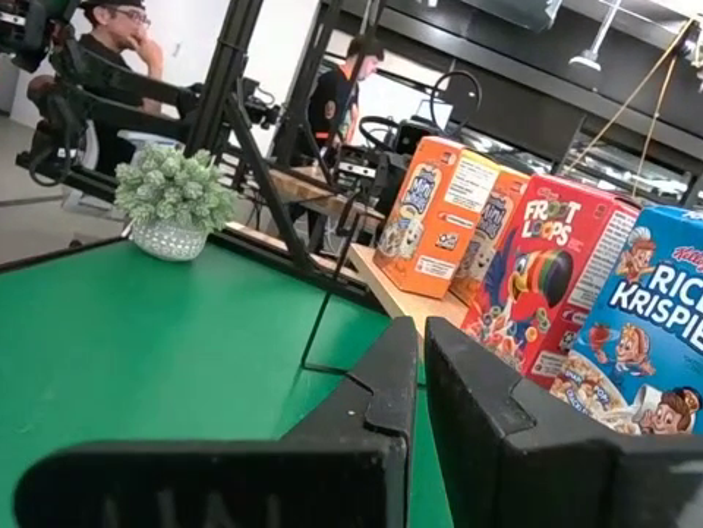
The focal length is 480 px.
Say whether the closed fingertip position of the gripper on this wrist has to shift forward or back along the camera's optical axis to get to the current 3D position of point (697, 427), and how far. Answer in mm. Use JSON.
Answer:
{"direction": "forward", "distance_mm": 69}

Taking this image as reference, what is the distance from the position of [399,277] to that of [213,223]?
34.4cm

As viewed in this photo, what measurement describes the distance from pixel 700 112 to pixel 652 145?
46.3 centimetres

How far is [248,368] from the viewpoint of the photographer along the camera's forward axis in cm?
47.5

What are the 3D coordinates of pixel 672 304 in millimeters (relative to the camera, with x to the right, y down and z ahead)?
(136, 17, 192)

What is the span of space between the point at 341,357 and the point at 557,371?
0.340m

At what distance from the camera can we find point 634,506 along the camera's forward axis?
3.6 cm

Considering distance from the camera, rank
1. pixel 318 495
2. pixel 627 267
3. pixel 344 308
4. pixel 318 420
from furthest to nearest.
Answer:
pixel 344 308, pixel 627 267, pixel 318 420, pixel 318 495

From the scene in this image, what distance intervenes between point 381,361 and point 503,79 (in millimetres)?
4475

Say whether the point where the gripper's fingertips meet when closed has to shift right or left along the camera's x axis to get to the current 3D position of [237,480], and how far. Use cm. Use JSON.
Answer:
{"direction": "left", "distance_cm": 2.7}

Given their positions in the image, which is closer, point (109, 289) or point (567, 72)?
point (109, 289)

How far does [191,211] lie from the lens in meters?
0.621

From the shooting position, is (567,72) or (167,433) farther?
(567,72)

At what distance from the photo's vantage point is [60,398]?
353 millimetres

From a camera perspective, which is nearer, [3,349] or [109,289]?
[3,349]

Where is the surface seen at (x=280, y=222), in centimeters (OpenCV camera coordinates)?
(-11.3, -6.8, 77.9)

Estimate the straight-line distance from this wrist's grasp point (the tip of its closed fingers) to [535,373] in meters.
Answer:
0.182

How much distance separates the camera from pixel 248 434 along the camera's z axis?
0.383 metres

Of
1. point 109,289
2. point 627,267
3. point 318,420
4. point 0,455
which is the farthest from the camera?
point 109,289

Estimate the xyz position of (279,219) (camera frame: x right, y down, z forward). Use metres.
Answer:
(-0.115, -0.072, 0.779)

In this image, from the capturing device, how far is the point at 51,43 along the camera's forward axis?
78.1cm

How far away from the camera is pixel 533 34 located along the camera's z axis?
3.941 meters

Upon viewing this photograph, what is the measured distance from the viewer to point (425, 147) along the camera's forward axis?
0.401 metres

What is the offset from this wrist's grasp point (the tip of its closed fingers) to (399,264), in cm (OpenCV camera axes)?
(2.2, -1.7, 28.5)

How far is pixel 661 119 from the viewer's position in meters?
3.867

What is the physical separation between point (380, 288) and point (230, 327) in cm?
23.0

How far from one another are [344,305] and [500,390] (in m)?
0.680
